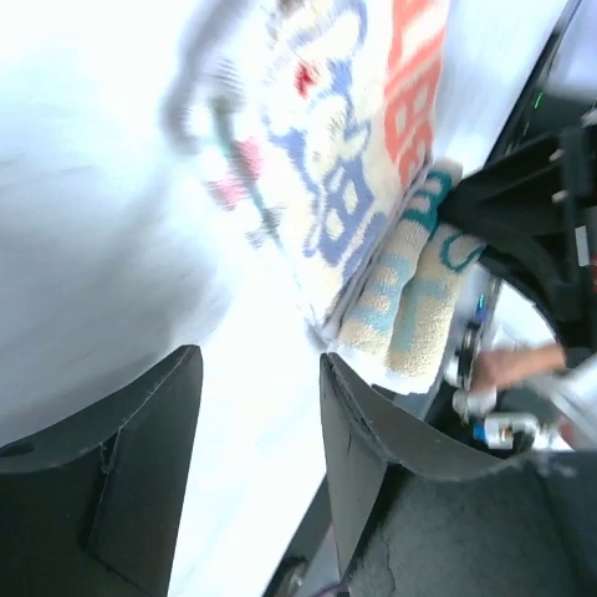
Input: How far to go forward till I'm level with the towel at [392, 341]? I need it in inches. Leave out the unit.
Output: 2.9
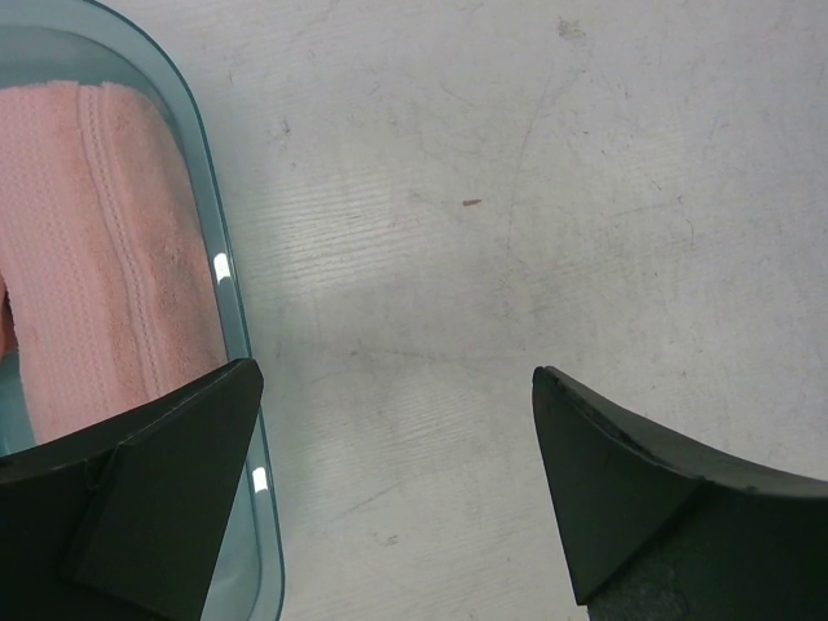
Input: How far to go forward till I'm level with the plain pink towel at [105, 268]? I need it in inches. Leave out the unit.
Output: 3.2
